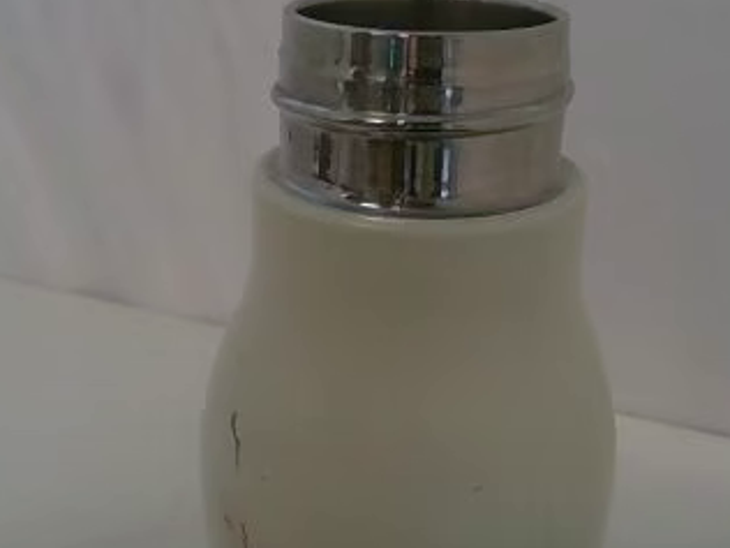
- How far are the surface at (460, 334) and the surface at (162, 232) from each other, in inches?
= 16
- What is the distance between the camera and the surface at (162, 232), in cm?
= 51
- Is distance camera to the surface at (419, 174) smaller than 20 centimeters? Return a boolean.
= True
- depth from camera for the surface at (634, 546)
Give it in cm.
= 36
